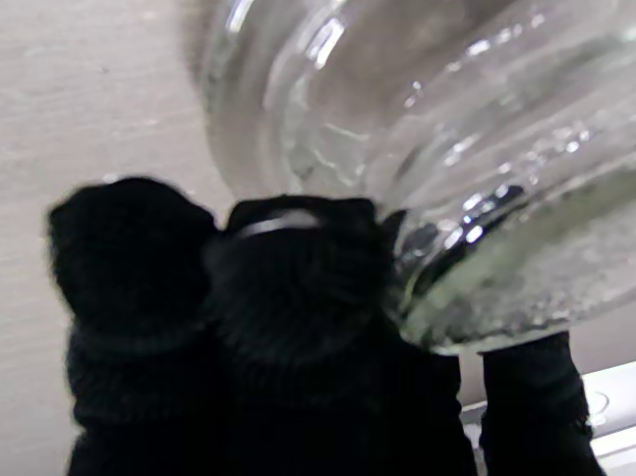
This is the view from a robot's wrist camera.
Question: Point <129, 120> is how far from point <157, 24> (meters)?
Answer: 0.029

Question: For this image, determine the depth of point <53, 291>. [meters]
Answer: 0.192

Question: what's the real distance point <53, 291> to point <202, 92>
[meters]
Answer: 0.101

Question: Which is farther away in this picture, point <129, 120> or point <157, 24>?
Answer: point <129, 120>

